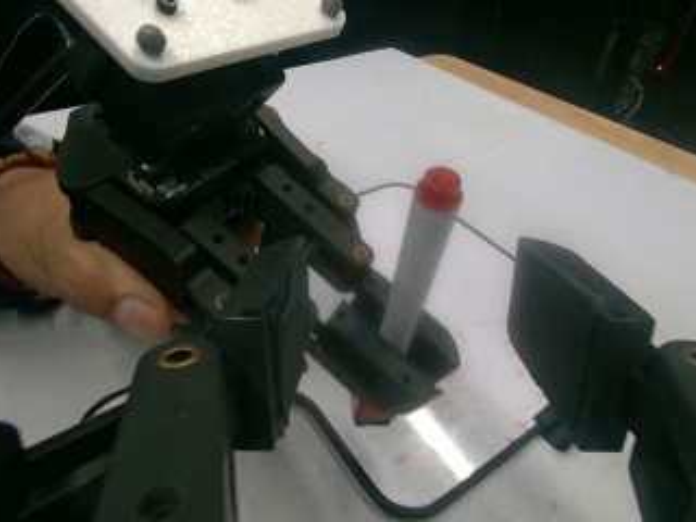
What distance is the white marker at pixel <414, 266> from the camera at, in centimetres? ~11.8 cm
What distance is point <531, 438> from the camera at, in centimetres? ~20.5 cm
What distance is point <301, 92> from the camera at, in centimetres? ~51.0 cm
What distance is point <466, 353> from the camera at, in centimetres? ~24.0 cm
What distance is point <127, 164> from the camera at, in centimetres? ~14.1 cm
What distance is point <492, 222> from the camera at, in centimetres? ~33.2 cm
